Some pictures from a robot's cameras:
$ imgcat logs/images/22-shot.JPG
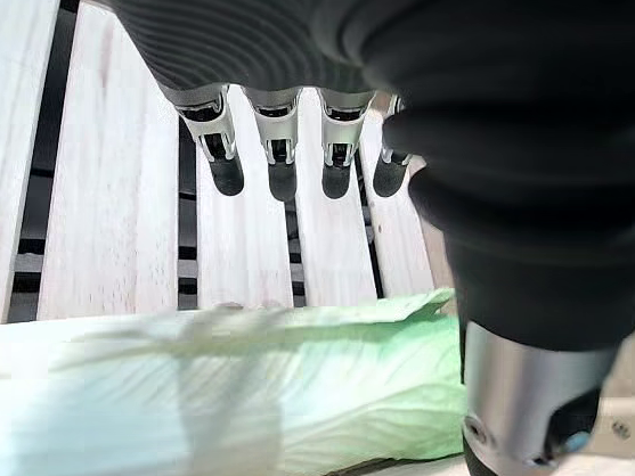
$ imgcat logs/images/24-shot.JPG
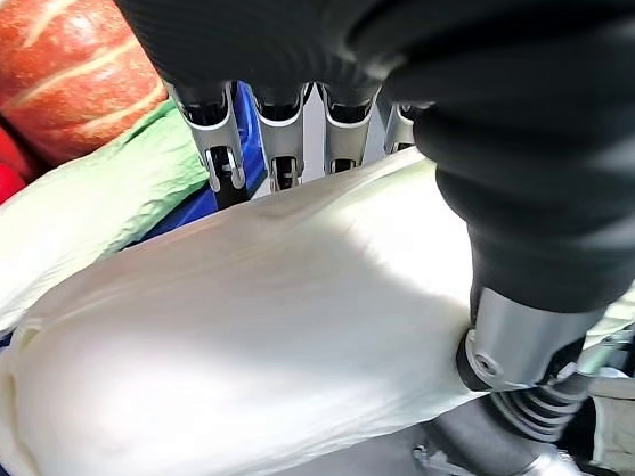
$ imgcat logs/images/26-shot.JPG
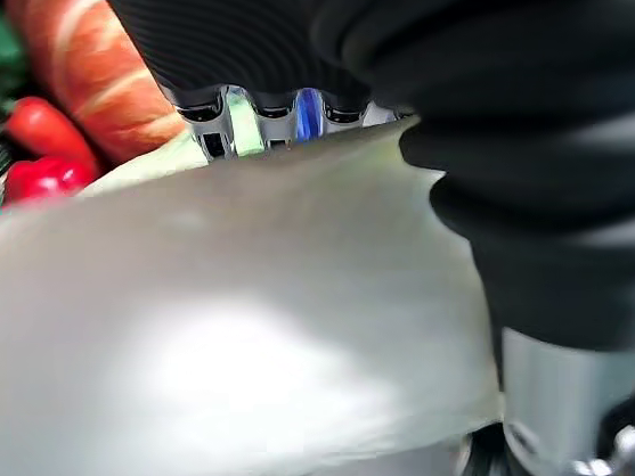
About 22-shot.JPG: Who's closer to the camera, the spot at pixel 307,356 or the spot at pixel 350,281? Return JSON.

{"estimate": "spot at pixel 307,356"}

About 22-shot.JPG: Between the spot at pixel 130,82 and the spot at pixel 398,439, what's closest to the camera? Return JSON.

{"estimate": "spot at pixel 398,439"}

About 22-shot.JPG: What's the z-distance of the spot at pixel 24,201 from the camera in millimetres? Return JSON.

{"estimate_mm": 187}

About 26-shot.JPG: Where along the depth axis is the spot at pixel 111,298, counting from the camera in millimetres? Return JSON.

{"estimate_mm": 85}

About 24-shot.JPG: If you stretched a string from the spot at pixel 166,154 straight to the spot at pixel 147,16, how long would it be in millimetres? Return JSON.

{"estimate_mm": 261}

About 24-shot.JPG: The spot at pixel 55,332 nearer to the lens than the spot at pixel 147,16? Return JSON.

{"estimate": false}

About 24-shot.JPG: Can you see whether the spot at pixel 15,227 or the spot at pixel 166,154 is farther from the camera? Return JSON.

{"estimate": "spot at pixel 166,154"}

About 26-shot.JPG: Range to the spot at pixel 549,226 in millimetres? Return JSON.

{"estimate_mm": 51}

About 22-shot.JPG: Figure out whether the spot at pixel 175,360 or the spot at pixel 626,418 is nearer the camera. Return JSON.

{"estimate": "spot at pixel 175,360"}

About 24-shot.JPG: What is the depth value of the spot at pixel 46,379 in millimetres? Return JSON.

{"estimate_mm": 90}

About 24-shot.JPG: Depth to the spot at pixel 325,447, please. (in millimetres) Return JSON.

{"estimate_mm": 98}

